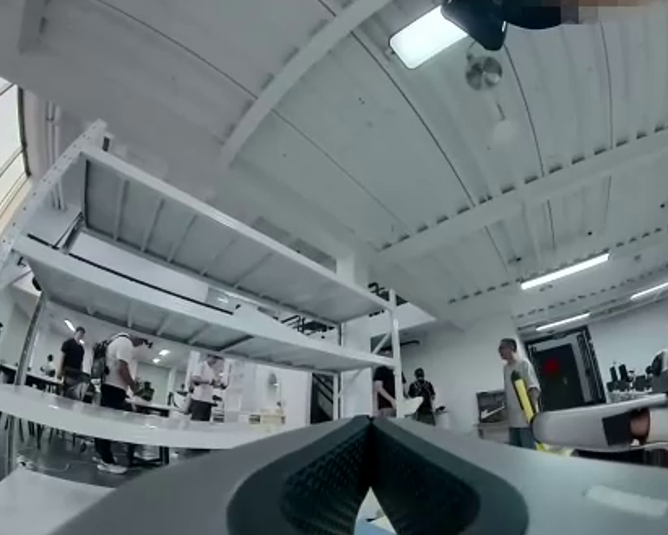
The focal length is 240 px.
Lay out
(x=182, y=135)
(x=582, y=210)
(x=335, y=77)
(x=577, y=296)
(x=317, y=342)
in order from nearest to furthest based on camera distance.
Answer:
(x=317, y=342), (x=335, y=77), (x=182, y=135), (x=582, y=210), (x=577, y=296)

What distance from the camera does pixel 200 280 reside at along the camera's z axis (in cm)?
142.0

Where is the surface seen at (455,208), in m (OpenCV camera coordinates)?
(1.159, -0.593, 2.178)

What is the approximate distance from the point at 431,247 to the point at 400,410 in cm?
167.9

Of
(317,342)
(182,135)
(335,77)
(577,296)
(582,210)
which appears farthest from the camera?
(577,296)

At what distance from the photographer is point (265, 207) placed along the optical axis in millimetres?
1998

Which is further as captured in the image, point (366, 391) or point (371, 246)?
point (371, 246)

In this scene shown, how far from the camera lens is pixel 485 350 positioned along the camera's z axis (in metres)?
3.975

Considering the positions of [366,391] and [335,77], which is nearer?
[335,77]

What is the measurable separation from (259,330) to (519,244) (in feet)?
9.986

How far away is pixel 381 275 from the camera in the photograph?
114.22 inches

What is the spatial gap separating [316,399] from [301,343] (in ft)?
10.098

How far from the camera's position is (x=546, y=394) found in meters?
4.081

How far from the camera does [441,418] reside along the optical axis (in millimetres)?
3595

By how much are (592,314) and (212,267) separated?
669.5 centimetres

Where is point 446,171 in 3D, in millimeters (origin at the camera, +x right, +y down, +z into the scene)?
(905, -820, 1860)

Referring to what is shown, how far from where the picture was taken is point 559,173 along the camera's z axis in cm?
159.3

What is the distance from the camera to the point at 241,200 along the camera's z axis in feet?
6.350

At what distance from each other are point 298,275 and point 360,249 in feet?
4.186

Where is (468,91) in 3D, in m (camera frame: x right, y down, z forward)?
(0.839, -1.193, 1.311)

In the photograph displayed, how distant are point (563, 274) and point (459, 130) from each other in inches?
86.19

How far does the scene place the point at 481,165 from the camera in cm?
173.7

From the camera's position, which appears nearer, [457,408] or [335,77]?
[335,77]
